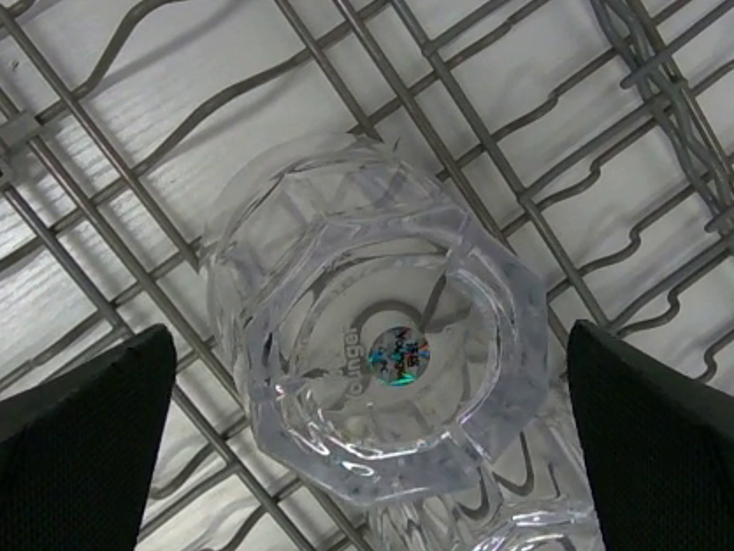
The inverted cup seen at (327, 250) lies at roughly 13.4 centimetres from the camera.
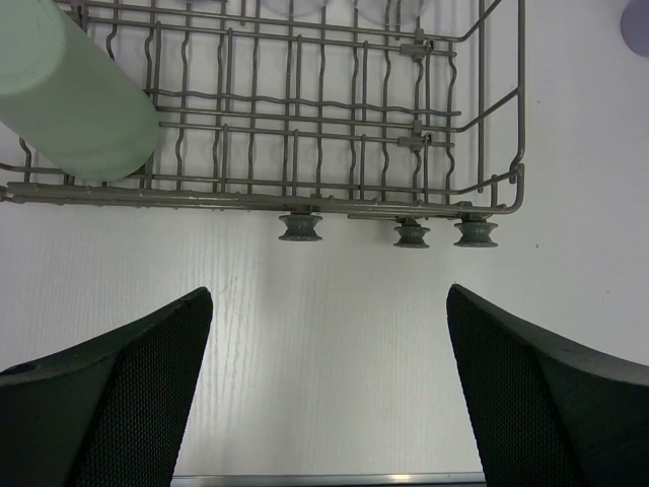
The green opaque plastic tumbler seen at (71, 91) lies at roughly 20.6 centimetres from the camera.
